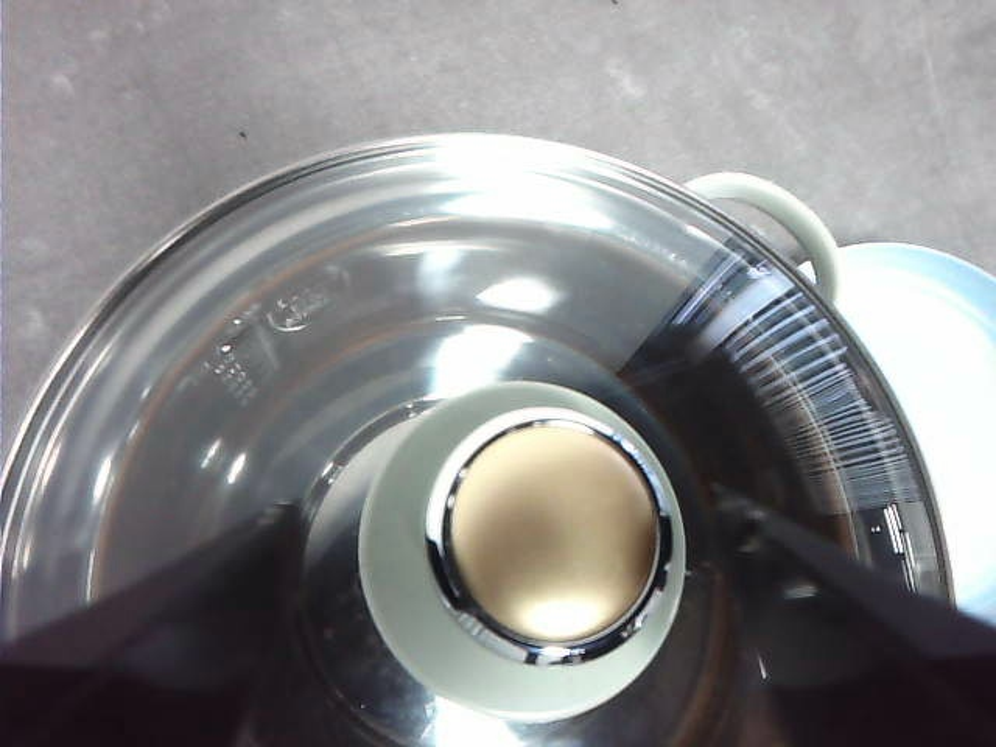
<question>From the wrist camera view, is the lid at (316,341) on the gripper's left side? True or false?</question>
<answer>true</answer>
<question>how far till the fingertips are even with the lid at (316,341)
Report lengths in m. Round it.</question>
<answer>about 0.10 m</answer>
